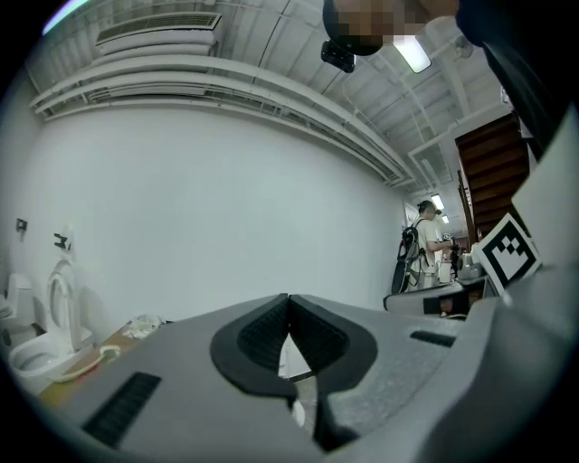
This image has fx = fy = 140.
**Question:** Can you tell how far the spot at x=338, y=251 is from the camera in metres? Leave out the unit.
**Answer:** 1.32

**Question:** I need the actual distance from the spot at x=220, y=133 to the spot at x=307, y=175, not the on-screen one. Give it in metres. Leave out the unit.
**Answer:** 0.93

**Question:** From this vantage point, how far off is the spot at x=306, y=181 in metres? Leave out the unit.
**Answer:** 1.31

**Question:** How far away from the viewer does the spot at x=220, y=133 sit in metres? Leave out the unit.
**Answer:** 1.01

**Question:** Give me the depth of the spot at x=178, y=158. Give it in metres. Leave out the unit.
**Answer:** 0.82

